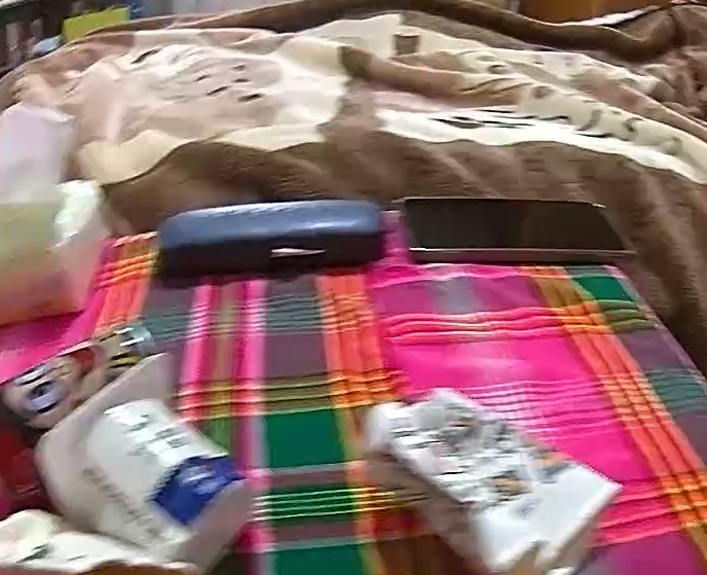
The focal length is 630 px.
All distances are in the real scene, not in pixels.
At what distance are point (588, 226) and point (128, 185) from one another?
1.466 feet

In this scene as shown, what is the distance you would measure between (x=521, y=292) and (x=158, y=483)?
24.5 centimetres

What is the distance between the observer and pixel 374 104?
3.020 feet

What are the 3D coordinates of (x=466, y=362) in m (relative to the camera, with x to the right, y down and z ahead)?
(0.056, 0.037, 0.310)

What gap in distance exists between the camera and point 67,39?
2.074 meters

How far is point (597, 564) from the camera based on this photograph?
206 mm

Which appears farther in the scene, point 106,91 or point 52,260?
point 106,91

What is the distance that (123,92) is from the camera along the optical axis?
0.985 meters

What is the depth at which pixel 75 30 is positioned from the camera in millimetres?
2053

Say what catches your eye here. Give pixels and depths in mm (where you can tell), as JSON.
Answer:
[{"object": "black tablet", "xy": [519, 230], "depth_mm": 420}, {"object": "red carton", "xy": [41, 410], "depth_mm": 225}, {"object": "dark blue glasses case", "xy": [272, 241]}, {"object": "bed", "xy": [611, 133]}, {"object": "crumpled white printed wrapper", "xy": [498, 488]}]

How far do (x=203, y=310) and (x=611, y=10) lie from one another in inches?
74.22

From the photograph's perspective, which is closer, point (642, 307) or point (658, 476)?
point (658, 476)

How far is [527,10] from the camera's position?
2349 millimetres

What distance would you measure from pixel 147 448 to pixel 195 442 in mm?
18

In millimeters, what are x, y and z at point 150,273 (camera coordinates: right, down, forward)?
(-131, -14, 395)

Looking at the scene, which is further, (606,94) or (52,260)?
(606,94)

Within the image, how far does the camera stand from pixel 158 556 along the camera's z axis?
184 millimetres

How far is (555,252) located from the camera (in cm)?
40.2
